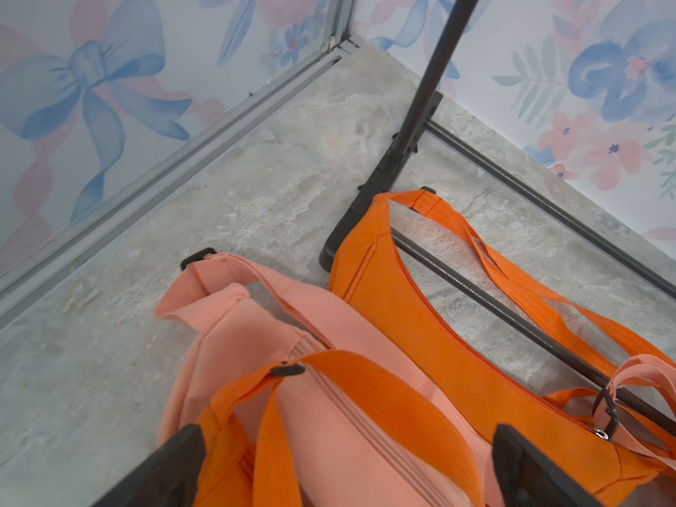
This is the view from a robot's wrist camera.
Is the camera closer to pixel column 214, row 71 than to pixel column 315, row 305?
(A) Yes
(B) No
B
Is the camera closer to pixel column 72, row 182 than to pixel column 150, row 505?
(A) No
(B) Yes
A
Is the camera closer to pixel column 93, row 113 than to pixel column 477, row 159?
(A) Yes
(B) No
A
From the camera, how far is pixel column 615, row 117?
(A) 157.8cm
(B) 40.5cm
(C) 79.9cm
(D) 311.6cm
B
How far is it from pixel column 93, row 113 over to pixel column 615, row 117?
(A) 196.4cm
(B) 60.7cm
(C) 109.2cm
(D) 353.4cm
B
